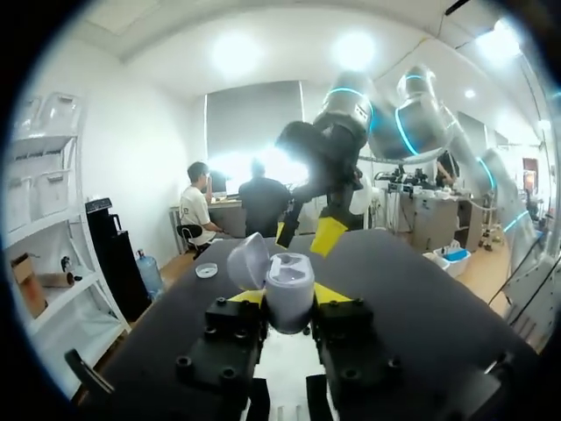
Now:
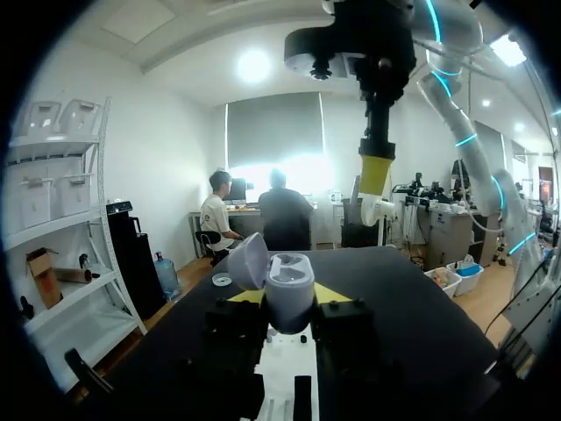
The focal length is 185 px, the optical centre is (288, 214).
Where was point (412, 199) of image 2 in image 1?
[395, 186]
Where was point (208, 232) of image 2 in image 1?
[189, 226]
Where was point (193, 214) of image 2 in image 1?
[173, 209]
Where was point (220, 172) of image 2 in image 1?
[198, 163]
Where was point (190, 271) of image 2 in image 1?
[173, 268]
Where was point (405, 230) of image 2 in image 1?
[389, 217]
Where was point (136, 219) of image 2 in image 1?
[116, 216]
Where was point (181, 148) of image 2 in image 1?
[159, 141]
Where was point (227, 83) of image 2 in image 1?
[207, 74]
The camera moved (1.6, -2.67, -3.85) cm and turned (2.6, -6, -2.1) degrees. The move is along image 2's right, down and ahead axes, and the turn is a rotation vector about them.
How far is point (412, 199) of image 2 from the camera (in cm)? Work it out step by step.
In image 1: (395, 186)
Lens distortion: too large to triangulate
Depth by eye ~ 193.7 cm
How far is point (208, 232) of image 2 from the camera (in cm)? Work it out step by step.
In image 1: (189, 226)
Lens distortion: too large to triangulate
Depth by eye ~ 163.4 cm
